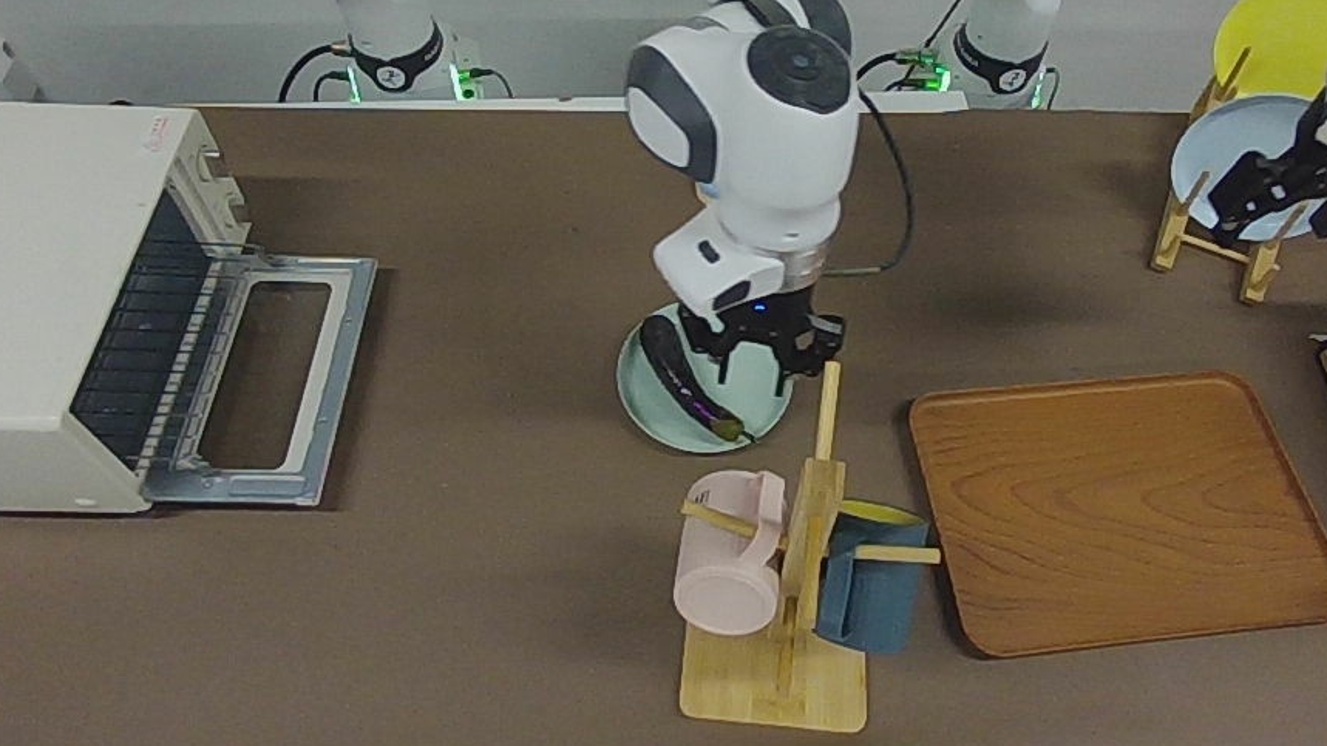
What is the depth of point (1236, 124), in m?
1.05
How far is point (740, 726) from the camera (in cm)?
80.9
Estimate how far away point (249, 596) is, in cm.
87.1
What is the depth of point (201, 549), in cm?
89.6
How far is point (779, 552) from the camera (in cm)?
66.5
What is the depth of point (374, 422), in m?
0.97
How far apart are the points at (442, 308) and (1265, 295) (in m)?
0.93
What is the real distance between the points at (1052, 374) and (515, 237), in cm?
62.3
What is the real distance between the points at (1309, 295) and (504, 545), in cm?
93.7
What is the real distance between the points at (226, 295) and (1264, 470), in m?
1.09
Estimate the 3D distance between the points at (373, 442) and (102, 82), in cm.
144.1
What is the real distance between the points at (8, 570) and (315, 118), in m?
0.61
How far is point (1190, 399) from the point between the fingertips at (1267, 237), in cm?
24.5
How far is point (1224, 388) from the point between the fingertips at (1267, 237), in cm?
25.5
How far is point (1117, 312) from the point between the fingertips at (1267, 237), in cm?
26.0
